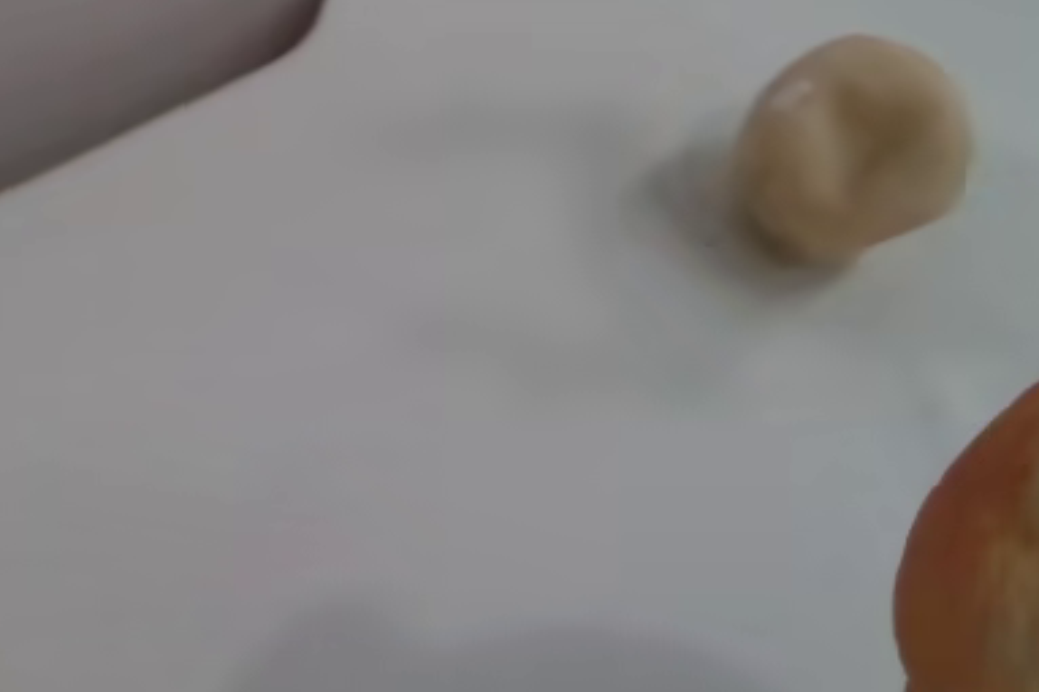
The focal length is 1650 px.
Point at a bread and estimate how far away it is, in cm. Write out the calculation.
Position in the image: (858, 142)
Edge pixels: (738, 200), (958, 94)
Size in pixels = √((958 − 738)² + (200 − 94)²) = 244 px
True size ≈ 6.2 cm
Distance from the camera = focal length × true size / size in pixels = 1650 × 6.2 / 244 = 41.9 cm
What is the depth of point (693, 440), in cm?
39.0
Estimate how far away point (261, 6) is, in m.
0.468
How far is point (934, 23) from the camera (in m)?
0.541
